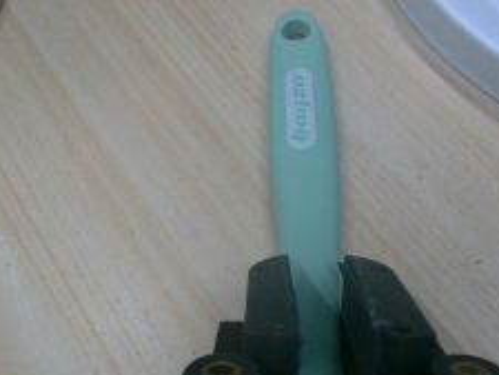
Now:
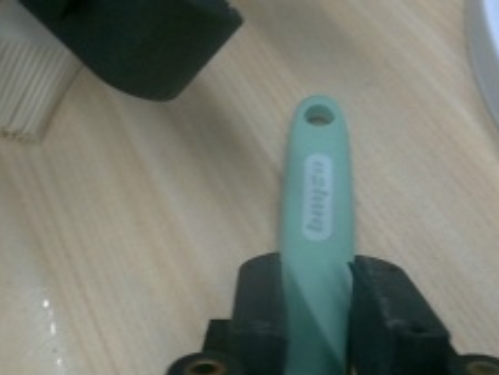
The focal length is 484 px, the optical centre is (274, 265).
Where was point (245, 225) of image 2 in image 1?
[164, 133]
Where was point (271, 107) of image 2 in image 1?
[180, 20]
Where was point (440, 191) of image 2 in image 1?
[344, 74]
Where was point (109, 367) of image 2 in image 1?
[57, 273]
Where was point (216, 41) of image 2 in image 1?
moved
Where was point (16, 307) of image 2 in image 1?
out of view
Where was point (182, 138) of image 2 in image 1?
[100, 63]
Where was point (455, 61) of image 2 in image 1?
out of view
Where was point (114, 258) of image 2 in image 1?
[50, 180]
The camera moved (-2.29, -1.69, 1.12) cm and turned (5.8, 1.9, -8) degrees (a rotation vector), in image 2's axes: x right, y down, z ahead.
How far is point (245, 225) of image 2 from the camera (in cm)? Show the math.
In image 1: (164, 133)
Lens distortion: small
Without the rotation = (164, 133) rotated by (-5.8, -1.9, 8) degrees = (166, 169)
Disparity in x = 166 - 245 = -79 px
Pixels from centre = 166 - 274 = -108 px
Depth = (focal length · move right - pixels from centre · move ahead) / disparity = (484 · (-2.29) - (-108) · 1.12) / (-79) = (-1108.36 - (-120.96)) / (-79) = -987.4 / (-79) = 12.5 cm
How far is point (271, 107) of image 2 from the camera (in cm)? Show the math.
In image 1: (180, 20)
Lens distortion: small
Without the rotation = (180, 20) rotated by (-5.8, -1.9, 8) degrees = (198, 66)
Disparity in x = 198 - 271 = -73 px
Pixels from centre = 198 - 274 = -76 px
Depth = (focal length · move right - pixels from centre · move ahead) / disparity = (484 · (-2.29) - (-76) · 1.12) / (-73) = (-1108.36 - (-85.12)) / (-73) = -1023.24 / (-73) = 14.0 cm
